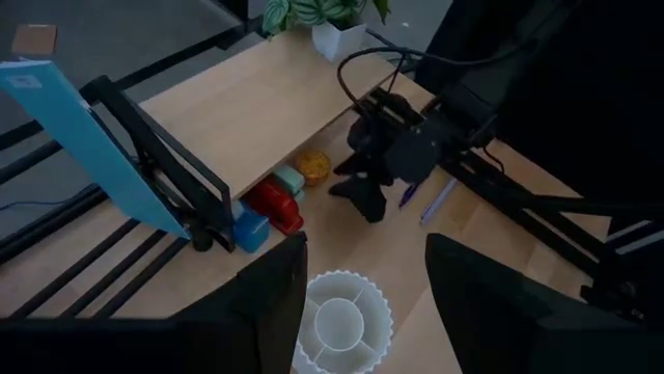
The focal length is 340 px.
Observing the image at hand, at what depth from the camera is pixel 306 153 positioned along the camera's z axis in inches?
24.61

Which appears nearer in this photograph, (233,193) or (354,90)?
(233,193)

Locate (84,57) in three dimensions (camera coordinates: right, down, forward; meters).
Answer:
(-1.291, -0.684, 1.715)

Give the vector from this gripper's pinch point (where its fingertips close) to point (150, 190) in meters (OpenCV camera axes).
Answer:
(-0.203, -0.019, 0.242)

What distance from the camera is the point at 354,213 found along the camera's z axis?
60.3cm

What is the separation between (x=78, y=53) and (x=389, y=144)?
1.983m

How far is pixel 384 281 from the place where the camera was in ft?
1.789

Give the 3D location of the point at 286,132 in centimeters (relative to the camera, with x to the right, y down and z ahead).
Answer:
(-6.8, -8.2, 48.1)

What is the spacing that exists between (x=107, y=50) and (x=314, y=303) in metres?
2.028

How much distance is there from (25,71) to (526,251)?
75.4 centimetres

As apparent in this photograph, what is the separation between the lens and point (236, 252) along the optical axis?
1.720ft

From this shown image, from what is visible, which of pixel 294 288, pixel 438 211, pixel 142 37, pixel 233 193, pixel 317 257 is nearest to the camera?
pixel 294 288

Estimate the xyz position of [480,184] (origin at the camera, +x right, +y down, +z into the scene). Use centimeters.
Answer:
(29.5, -1.2, 67.4)

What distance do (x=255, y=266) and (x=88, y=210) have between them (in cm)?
56.5

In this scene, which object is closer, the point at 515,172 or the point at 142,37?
the point at 515,172

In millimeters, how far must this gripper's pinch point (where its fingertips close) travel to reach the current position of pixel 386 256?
476

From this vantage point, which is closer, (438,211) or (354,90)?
(354,90)

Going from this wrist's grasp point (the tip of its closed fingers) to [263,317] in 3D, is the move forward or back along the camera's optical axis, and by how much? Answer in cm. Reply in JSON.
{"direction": "back", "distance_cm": 4.8}

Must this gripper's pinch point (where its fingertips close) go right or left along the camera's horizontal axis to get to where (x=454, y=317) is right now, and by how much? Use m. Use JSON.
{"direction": "right", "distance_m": 0.021}

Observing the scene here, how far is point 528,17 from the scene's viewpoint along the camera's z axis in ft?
1.367

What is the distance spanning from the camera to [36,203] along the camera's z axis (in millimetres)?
1214

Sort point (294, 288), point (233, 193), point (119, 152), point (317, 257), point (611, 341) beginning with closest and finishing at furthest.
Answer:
1. point (611, 341)
2. point (294, 288)
3. point (119, 152)
4. point (233, 193)
5. point (317, 257)

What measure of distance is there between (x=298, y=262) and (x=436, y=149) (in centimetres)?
34.2

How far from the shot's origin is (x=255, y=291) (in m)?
0.067

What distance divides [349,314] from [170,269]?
275 millimetres

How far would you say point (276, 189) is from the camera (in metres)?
0.532

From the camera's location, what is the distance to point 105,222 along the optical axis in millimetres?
509
